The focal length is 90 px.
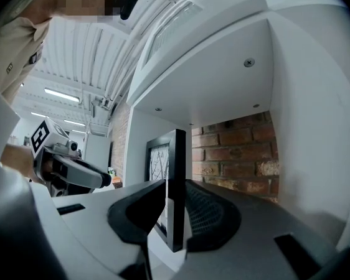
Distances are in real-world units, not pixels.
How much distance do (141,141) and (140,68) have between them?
0.591 ft

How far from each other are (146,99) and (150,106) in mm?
27

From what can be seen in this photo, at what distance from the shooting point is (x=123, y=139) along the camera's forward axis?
130.9cm

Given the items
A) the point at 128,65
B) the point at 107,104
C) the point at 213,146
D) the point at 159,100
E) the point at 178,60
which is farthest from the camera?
the point at 107,104

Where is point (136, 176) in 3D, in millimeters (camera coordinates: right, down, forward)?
(-81, 77, 184)

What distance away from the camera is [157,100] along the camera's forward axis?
0.171 m

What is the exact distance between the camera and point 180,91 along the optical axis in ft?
0.482

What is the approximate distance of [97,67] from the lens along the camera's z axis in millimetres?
1391

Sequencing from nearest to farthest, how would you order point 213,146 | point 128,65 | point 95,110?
point 213,146
point 128,65
point 95,110

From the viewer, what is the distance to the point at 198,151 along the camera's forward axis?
41.4cm

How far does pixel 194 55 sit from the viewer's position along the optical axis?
0.270 ft

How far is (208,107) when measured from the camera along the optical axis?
0.192 m

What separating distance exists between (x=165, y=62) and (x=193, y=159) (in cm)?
39.2

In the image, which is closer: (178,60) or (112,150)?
(178,60)

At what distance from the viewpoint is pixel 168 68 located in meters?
0.115

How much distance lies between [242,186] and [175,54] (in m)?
0.399

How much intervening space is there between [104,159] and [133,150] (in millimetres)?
2147

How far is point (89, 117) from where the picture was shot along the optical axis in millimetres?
3221

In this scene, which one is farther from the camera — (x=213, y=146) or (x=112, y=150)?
(x=112, y=150)

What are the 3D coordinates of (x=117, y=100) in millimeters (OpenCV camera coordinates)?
(-1704, -1147, 2402)

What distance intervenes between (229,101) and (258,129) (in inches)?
7.71

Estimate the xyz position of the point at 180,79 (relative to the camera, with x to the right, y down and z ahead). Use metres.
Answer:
(0.008, -0.087, 0.119)
